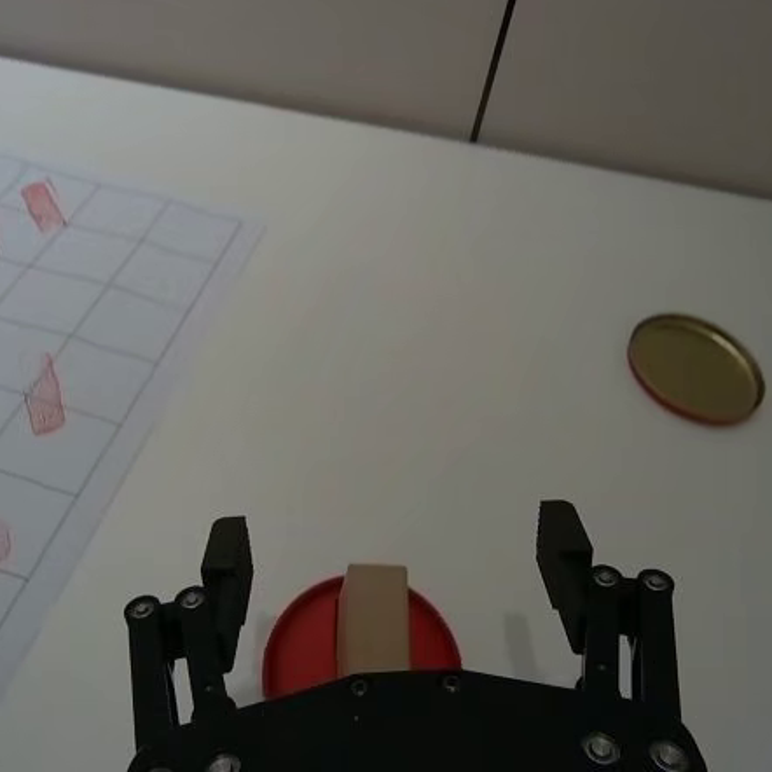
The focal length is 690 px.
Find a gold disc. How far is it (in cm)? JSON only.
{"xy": [696, 369], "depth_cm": 32.5}
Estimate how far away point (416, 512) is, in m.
0.262
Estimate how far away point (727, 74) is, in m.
0.376
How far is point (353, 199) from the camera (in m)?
0.368
